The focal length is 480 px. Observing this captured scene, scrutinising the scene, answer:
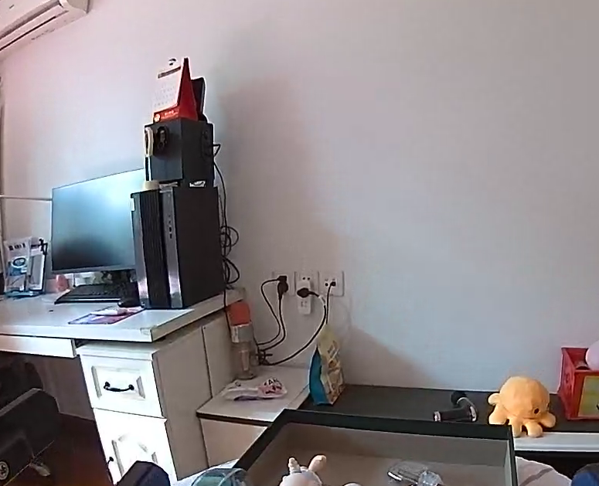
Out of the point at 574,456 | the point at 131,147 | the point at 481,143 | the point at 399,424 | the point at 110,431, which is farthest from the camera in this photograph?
the point at 131,147

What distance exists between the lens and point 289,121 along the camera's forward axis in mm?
1627

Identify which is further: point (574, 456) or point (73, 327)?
point (73, 327)

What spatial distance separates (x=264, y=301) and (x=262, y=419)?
0.486m

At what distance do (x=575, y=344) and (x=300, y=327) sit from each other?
939 mm

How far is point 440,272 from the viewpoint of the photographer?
148.1 cm

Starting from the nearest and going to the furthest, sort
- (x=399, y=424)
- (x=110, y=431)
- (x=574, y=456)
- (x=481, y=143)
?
(x=399, y=424)
(x=574, y=456)
(x=110, y=431)
(x=481, y=143)

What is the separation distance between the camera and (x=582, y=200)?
1316 millimetres

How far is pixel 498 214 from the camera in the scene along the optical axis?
1410 mm

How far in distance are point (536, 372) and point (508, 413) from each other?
1.041 ft

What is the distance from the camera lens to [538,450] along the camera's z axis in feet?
3.387

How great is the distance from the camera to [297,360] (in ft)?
5.380

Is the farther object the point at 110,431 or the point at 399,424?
the point at 110,431

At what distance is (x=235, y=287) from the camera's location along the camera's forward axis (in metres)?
1.721

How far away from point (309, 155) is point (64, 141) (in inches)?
48.15

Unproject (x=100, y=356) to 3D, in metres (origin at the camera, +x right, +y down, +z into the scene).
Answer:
(-0.588, 0.303, 1.275)

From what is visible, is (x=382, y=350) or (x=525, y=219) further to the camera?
(x=382, y=350)

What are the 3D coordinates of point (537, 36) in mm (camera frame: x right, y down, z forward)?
(743, -724, 1337)

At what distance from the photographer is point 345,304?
1591 mm

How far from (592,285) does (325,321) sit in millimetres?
903

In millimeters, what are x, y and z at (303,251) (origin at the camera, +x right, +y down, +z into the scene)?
(13, 29, 1632)

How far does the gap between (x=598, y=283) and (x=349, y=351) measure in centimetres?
87.4

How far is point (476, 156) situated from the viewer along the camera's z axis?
1.426 metres
